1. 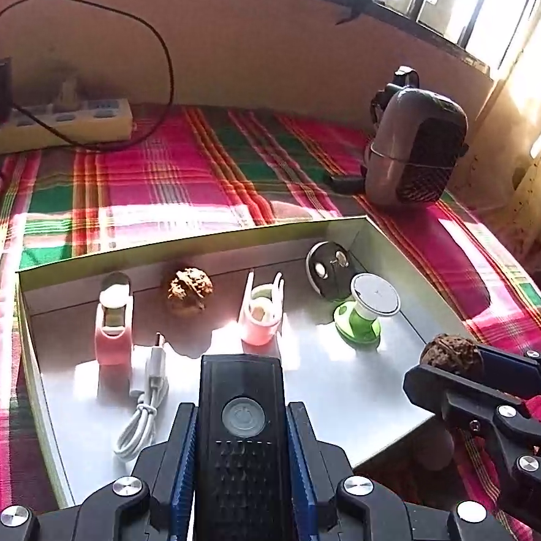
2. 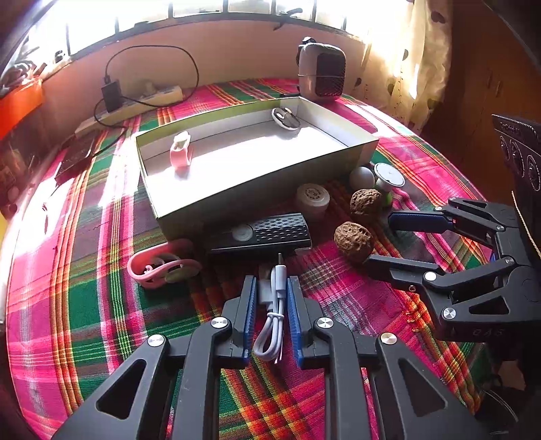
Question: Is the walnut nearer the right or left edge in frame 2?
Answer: right

